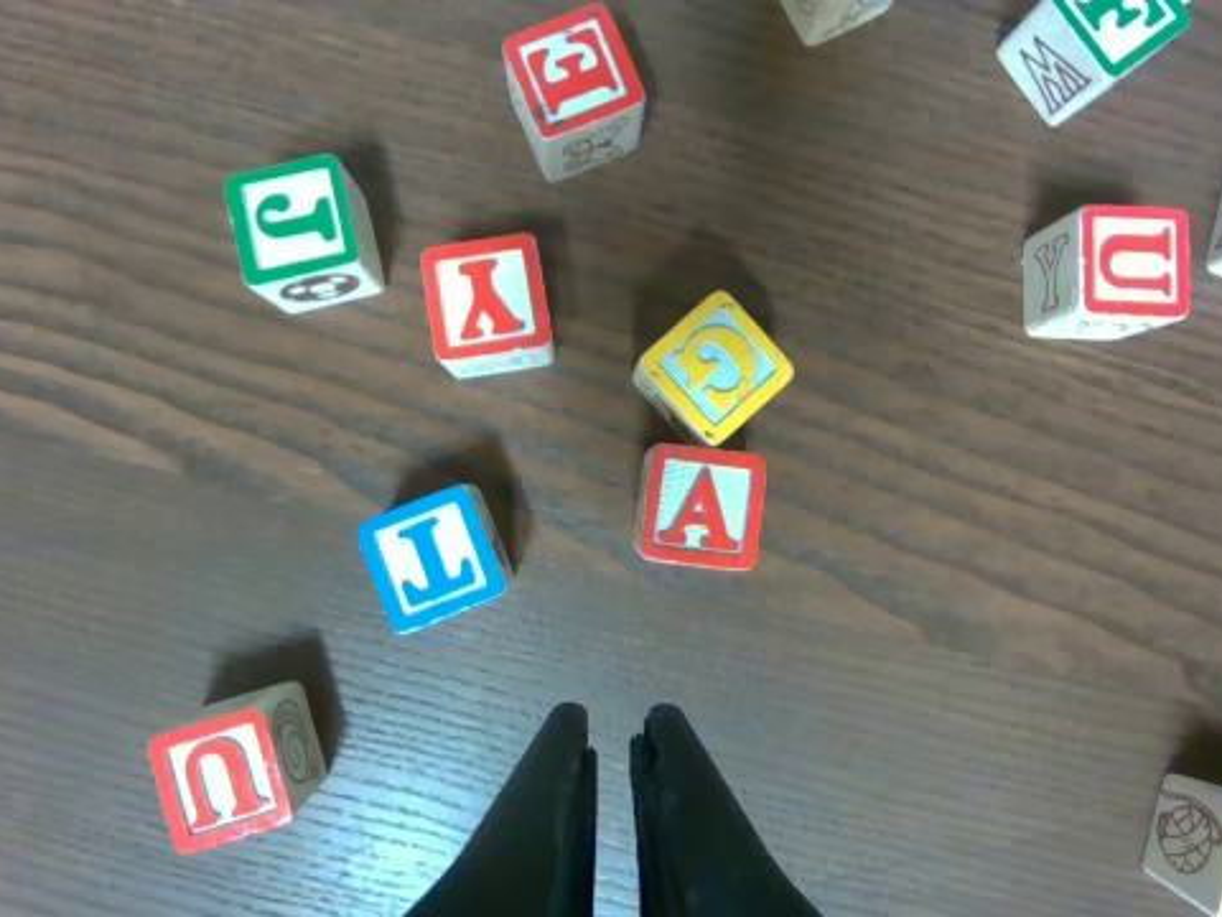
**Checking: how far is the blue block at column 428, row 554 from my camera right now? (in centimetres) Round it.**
21 centimetres

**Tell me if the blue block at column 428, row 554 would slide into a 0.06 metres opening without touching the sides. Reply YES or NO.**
YES

